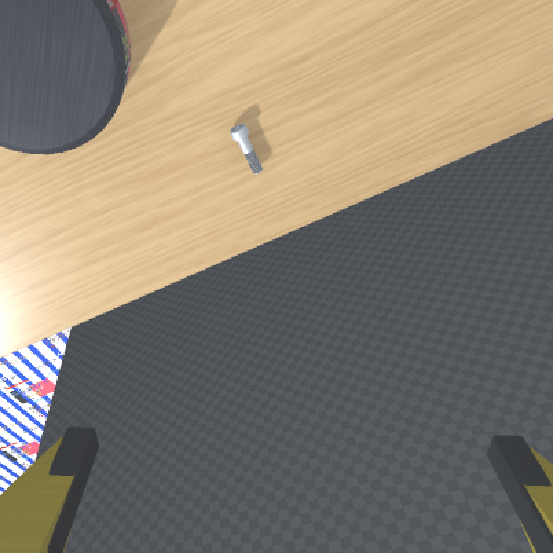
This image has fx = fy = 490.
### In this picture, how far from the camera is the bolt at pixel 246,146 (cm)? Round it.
26

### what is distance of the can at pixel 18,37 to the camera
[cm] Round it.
19

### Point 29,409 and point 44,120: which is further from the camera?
point 29,409

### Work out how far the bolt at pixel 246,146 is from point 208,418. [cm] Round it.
52

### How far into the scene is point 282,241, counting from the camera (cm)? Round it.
96

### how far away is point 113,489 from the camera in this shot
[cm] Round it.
66

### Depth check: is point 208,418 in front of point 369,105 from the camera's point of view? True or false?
False.

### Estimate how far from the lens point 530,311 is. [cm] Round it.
63

